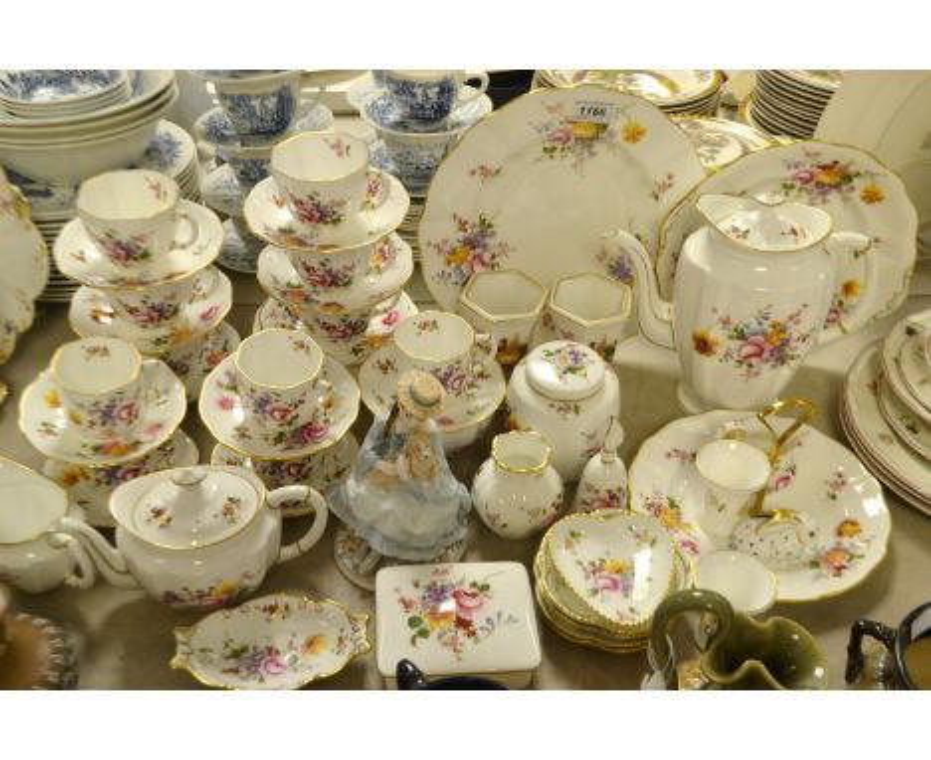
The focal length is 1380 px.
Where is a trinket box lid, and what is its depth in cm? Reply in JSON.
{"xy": [458, 621], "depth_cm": 112.9}
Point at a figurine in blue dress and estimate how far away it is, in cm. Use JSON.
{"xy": [404, 480], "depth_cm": 115.3}
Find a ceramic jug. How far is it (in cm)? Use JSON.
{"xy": [744, 297], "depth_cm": 121.4}
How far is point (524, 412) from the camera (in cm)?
123.6
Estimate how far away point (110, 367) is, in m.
1.219
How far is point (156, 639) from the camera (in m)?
1.156
